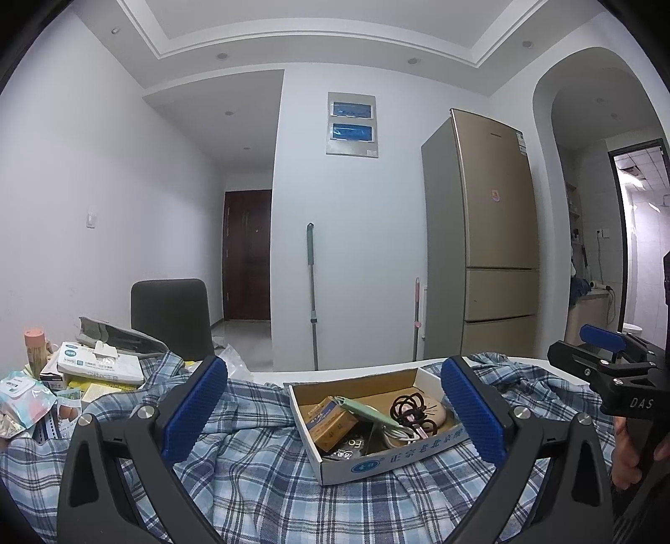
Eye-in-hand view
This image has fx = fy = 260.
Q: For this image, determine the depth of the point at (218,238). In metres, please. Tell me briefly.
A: Maybe 3.78 m.
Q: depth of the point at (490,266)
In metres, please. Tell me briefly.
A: Roughly 1.06 m.
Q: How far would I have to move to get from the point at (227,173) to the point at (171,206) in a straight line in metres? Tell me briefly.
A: Close to 1.89 m.
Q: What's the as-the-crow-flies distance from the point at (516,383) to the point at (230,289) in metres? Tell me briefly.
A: ~4.18 m
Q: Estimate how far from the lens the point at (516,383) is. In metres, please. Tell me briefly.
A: Approximately 0.36 m.
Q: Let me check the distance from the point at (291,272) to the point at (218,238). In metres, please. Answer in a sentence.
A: I get 2.89 m.
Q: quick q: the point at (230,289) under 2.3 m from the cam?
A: no
